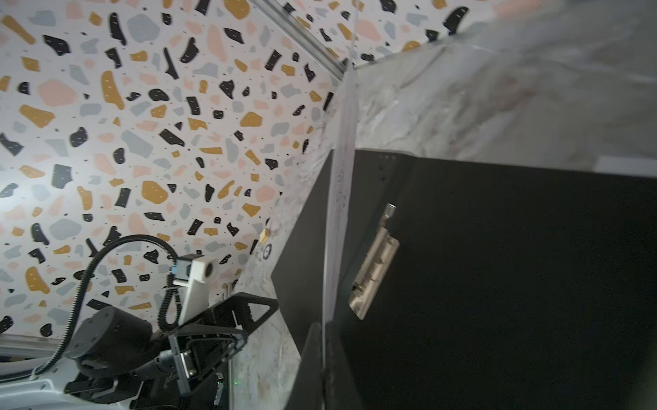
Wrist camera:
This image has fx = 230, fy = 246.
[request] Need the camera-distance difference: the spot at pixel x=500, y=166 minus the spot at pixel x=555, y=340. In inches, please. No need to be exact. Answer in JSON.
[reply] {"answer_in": 3}
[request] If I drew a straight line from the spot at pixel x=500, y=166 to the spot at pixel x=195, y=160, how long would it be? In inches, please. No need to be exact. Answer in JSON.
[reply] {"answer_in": 27}
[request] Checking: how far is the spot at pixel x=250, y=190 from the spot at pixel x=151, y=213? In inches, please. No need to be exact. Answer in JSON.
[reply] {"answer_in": 11}
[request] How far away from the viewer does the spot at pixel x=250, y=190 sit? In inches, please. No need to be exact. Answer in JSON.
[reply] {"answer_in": 28}
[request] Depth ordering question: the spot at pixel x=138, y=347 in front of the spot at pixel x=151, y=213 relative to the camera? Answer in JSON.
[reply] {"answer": true}
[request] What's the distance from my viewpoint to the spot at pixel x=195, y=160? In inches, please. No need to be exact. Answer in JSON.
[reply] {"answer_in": 25}
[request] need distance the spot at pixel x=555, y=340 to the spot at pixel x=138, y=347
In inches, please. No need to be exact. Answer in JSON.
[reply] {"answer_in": 17}
